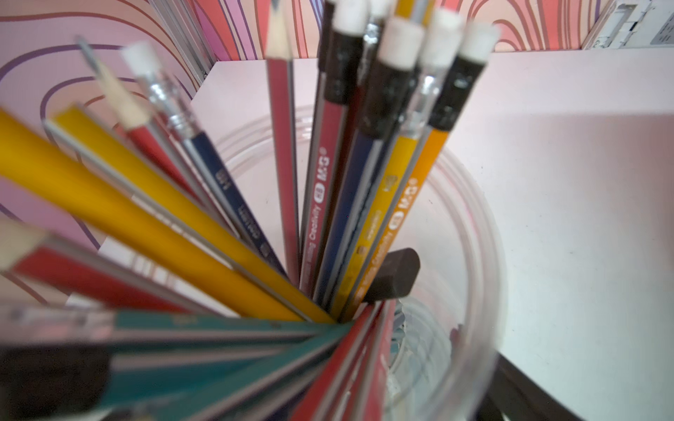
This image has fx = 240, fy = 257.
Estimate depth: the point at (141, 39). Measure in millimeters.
Around 302 millimeters

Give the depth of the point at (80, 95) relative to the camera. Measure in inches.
Around 9.7 inches

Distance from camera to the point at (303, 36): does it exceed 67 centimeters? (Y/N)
N

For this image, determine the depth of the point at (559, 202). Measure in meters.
Around 0.209 meters

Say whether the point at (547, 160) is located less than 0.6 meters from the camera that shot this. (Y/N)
Y

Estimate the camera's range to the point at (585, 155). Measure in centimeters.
Around 23.1 centimeters

